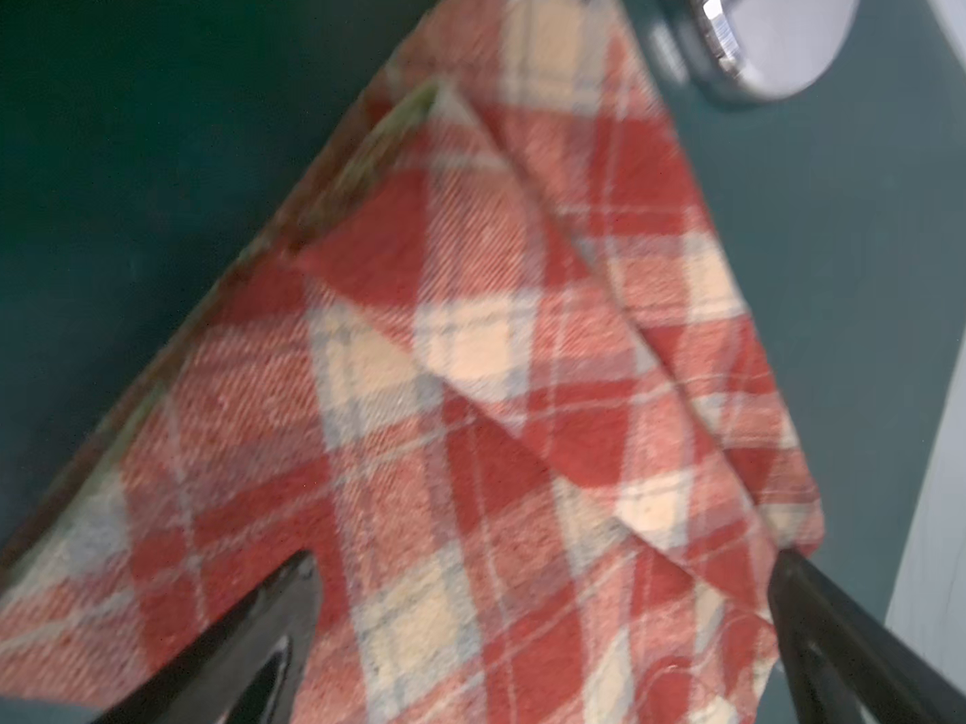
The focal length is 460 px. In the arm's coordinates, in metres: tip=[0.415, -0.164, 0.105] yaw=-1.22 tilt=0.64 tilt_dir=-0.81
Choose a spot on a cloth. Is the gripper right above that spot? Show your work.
Cloth: pixel (463, 352)
Spot straight below the gripper: (408, 424)
Gap right in the image ≈ 0.017 m
Gap up in the image ≈ 0.027 m
Image right, in the arm's axes = (cos(yaw), sin(yaw)) = (cos(-1.22), sin(-1.22)) = (0.344, -0.939)
Image up, in the arm's axes = (-sin(yaw), cos(yaw)) = (0.939, 0.344)
Move = gap right × image right + gap up × image up = 0.017 × (0.344, -0.939) + 0.027 × (0.939, 0.344) = (0.031, -0.007) m
Goal = tip + move = (0.415, -0.164) + (0.031, -0.007) = (0.446, -0.171) m
Length of the move = √(0.031² + (-0.007)²) = 0.032 m
Lined up (within 0.02 m)? 0.032 ≥ 0.02, so no
